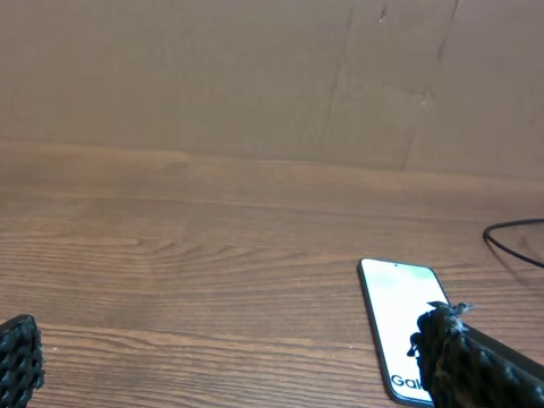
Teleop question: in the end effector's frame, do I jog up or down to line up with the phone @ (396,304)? Move the gripper down.
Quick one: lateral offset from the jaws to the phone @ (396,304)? 16.1 cm right, approximately.
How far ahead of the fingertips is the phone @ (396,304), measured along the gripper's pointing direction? About 19.0 cm, forward only.
